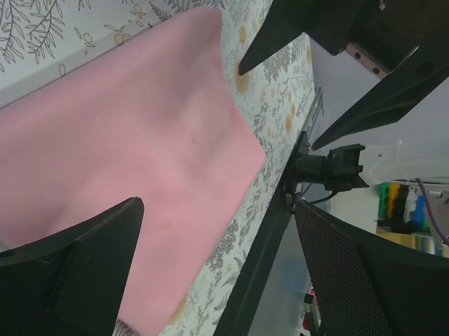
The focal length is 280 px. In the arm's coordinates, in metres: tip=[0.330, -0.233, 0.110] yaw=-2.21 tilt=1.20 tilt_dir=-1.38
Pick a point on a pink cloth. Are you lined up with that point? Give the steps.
Pink cloth: pixel (144, 122)
Spot straight below the gripper: (114, 189)
Offset right in the picture ≈ 0.025 m
Offset up in the picture ≈ 0.046 m
Picture right, in the arm's axes = (cos(yaw), sin(yaw)) = (cos(-2.21), sin(-2.21)) = (-0.597, -0.803)
Picture up, in the arm's axes = (-sin(yaw), cos(yaw)) = (0.803, -0.597)
Move = offset right · picture right + offset up · picture up = 0.025 · (-0.597, -0.803) + 0.046 · (0.803, -0.597) = (0.022, -0.048) m
Target = tip + move = (0.330, -0.233) + (0.022, -0.048) = (0.352, -0.281) m
Distance to move = √(0.022² + (-0.048)²) = 0.053 m
Lined up (within 0.02 m)? 0.053 ≥ 0.02, so no
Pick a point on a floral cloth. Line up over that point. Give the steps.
Floral cloth: pixel (49, 36)
Spot straight below the gripper: (114, 189)
Offset right in the picture ≈ -0.029 m
Offset up in the picture ≈ 0.094 m
Picture right, in the arm's axes = (cos(yaw), sin(yaw)) = (cos(-2.21), sin(-2.21)) = (-0.597, -0.803)
Picture up, in the arm's axes = (-sin(yaw), cos(yaw)) = (0.803, -0.597)
Move = offset right · picture right + offset up · picture up = -0.029 · (-0.597, -0.803) + 0.094 · (0.803, -0.597) = (0.093, -0.033) m
Target = tip + move = (0.330, -0.233) + (0.093, -0.033) = (0.423, -0.266) m
Distance to move = √(0.093² + (-0.033)²) = 0.099 m
Lined up already (within 0.02 m)? 0.099 ≥ 0.02, so no
